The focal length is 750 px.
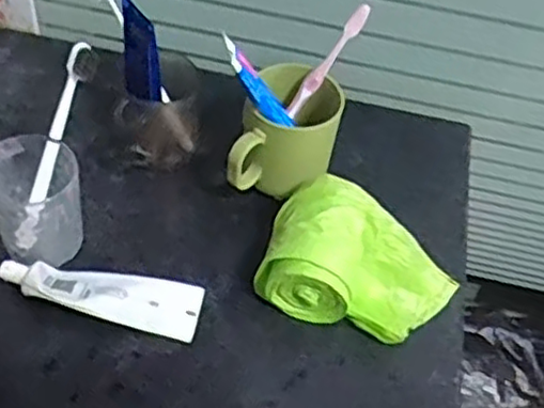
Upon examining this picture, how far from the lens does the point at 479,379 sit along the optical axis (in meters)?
0.98

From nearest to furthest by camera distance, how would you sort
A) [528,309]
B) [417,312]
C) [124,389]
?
1. [124,389]
2. [417,312]
3. [528,309]

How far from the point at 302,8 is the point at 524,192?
0.36 meters

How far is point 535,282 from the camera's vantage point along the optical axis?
3.428 ft

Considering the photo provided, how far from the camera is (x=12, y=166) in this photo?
61.7 centimetres

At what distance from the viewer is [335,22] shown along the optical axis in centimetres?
75.6

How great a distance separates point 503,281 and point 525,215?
0.15 m

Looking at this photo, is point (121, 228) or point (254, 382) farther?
point (121, 228)

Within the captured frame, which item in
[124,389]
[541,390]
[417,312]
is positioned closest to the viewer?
[124,389]

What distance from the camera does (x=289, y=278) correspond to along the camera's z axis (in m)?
0.58

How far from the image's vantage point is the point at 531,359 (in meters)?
0.99

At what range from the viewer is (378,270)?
62.8cm

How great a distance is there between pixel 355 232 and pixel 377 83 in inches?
10.00

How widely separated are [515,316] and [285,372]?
616 millimetres

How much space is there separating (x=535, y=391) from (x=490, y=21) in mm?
510

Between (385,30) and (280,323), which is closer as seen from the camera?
(280,323)

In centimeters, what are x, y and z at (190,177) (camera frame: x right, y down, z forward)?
(-7.7, -2.5, 70.4)

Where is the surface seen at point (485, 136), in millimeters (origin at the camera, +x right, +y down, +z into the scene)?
(239, -76, 842)

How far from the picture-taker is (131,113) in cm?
63.9

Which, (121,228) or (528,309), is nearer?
(121,228)

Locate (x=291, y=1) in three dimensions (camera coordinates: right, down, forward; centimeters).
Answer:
(1.9, -20.4, 75.6)

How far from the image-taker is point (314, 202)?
613 mm

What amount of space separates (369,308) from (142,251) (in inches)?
7.95
